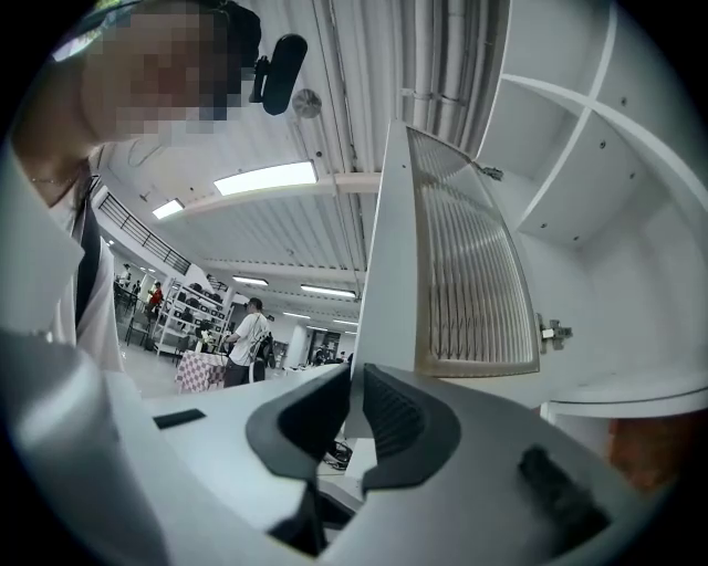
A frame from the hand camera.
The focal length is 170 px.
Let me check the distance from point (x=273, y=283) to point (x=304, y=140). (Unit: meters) 3.55m
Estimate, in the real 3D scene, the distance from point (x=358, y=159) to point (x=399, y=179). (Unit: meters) 1.65m
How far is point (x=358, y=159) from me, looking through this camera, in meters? 1.43m
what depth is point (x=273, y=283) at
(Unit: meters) 4.08m
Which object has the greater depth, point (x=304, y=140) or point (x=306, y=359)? point (x=306, y=359)
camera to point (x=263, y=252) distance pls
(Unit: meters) 3.27m
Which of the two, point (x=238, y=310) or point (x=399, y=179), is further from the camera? point (x=238, y=310)
